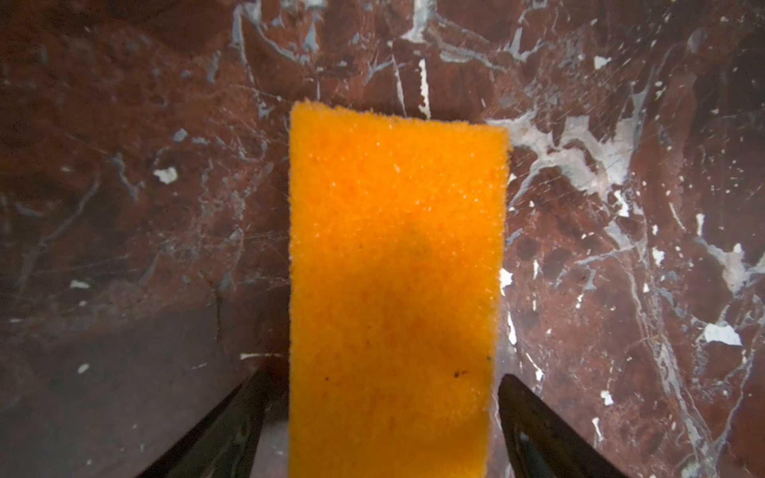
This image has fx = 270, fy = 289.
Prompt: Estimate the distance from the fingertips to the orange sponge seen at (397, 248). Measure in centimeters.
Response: 5.0 cm.

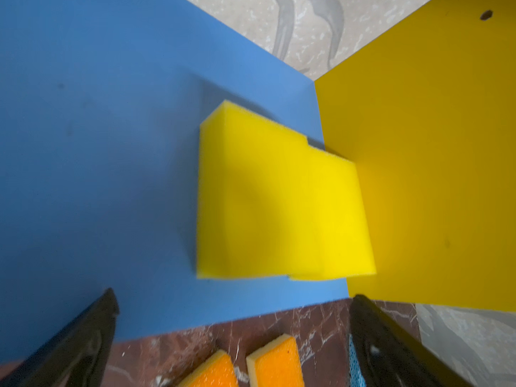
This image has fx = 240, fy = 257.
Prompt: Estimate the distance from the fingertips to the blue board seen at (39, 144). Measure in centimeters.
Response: 10.2 cm.

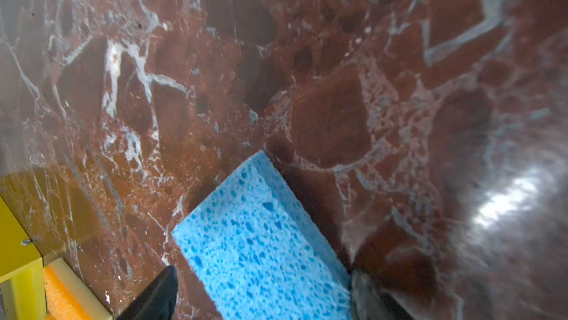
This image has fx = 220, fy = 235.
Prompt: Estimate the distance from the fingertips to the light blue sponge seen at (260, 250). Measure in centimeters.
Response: 1.0 cm.

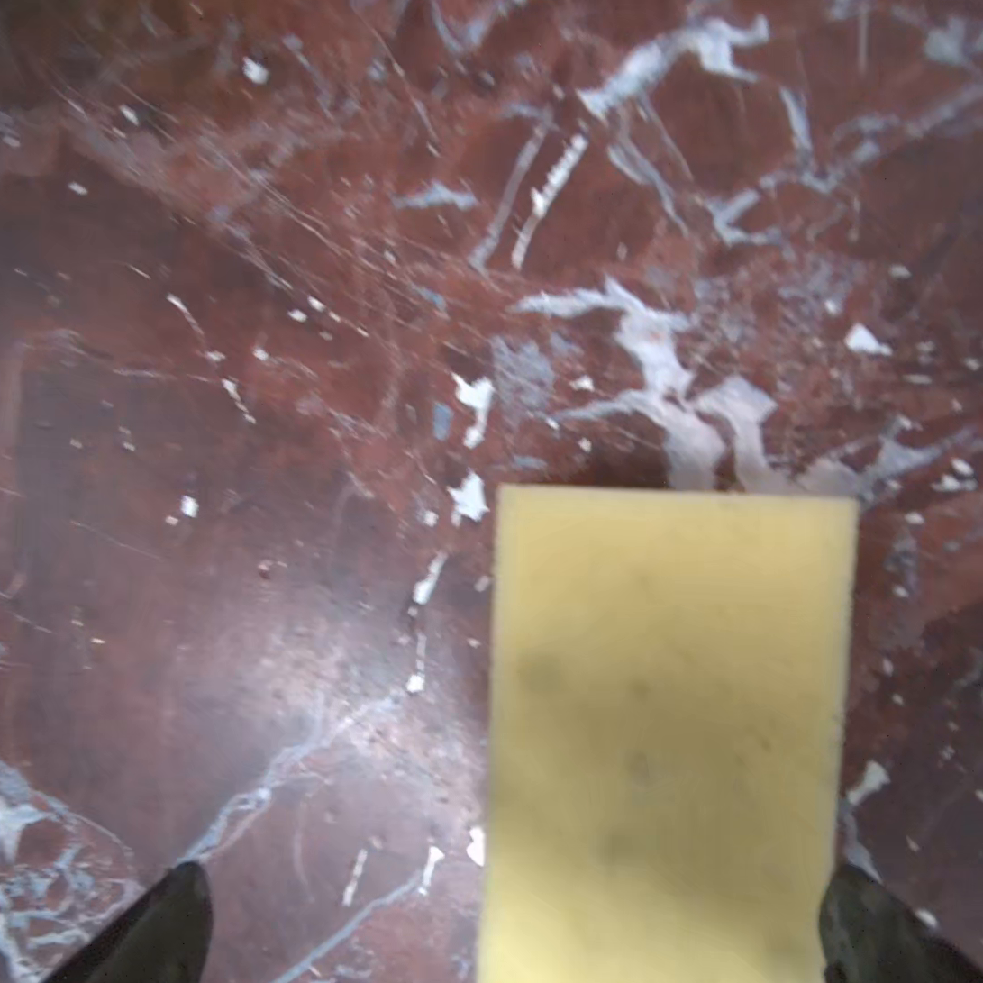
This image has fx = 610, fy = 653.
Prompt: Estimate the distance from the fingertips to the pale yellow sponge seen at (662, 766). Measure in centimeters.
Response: 4.4 cm.

